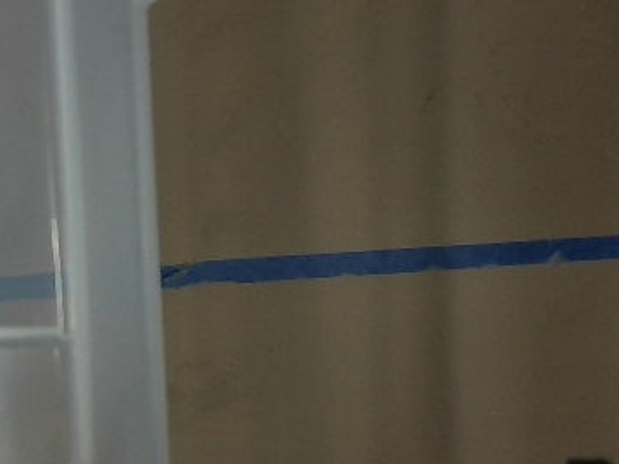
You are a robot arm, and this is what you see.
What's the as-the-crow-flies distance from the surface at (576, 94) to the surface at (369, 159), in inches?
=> 3.6
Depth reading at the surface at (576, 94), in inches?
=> 13.1
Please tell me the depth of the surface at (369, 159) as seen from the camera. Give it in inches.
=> 12.8
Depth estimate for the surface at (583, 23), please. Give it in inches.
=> 13.0
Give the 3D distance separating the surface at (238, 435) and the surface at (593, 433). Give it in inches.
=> 6.0
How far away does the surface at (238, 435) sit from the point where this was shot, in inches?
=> 13.0
